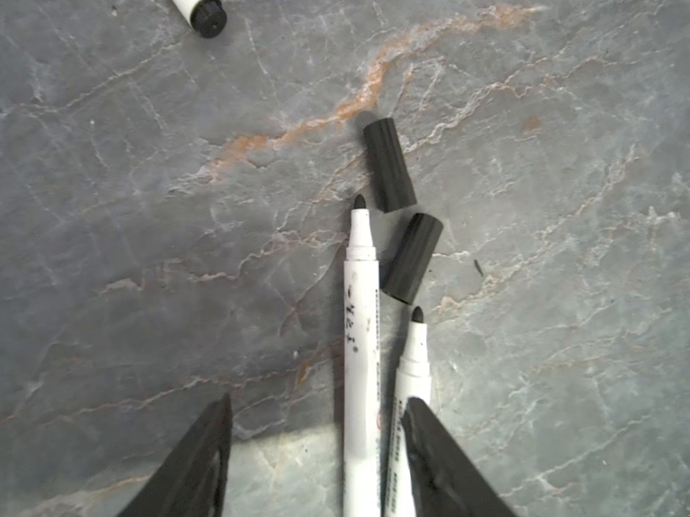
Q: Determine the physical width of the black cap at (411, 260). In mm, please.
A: About 13 mm, judging by the image.
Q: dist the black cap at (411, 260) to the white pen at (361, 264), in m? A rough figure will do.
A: I'd say 0.02 m.
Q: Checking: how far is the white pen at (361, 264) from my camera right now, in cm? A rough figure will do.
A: 12 cm, roughly.
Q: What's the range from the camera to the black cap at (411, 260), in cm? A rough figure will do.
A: It's roughly 13 cm from the lens.
